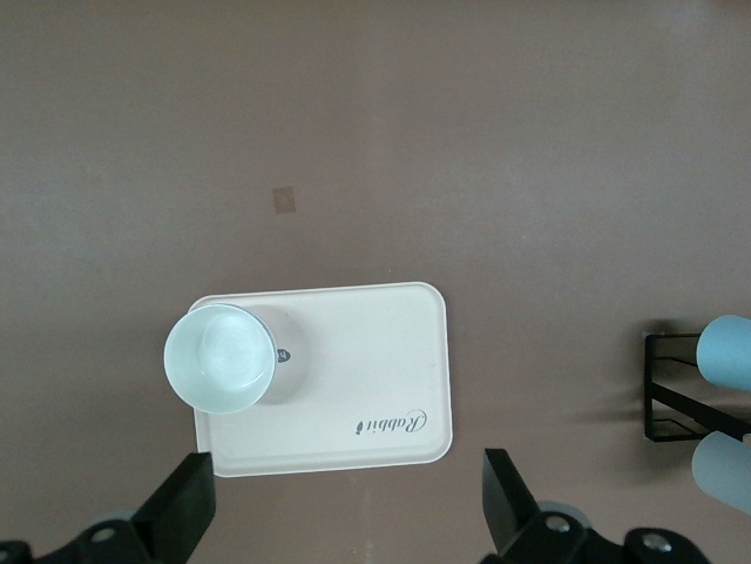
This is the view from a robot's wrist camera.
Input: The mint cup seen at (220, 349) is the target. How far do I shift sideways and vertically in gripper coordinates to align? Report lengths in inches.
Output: 6.9 left, then 1.7 down
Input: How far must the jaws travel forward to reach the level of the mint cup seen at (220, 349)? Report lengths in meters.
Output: 0.363
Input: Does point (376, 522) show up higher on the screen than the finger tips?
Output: no
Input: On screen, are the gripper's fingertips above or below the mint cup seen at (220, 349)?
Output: below
